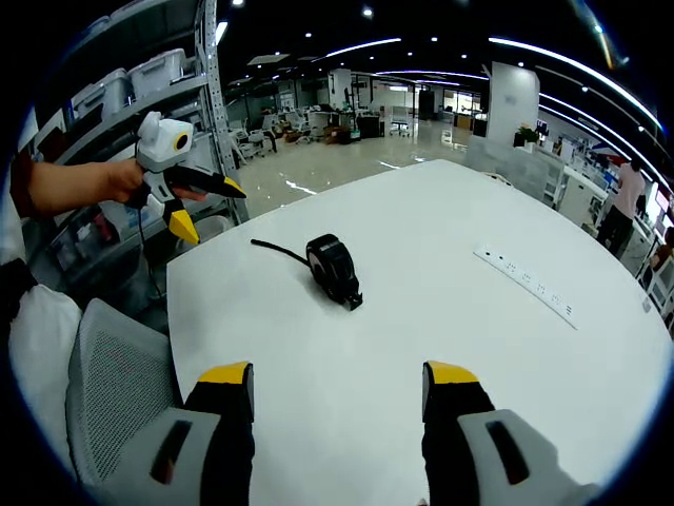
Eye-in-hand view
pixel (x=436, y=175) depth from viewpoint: 73.6 centimeters
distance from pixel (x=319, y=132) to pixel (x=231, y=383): 545.3 centimeters
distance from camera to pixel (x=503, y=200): 59.2 centimeters
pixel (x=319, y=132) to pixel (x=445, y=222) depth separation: 408.6 centimeters
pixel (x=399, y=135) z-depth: 471.5 centimeters
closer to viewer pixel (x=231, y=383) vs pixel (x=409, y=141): pixel (x=231, y=383)
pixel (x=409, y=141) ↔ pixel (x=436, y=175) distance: 451.2 centimeters
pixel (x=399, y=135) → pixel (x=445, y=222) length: 530.5 centimeters
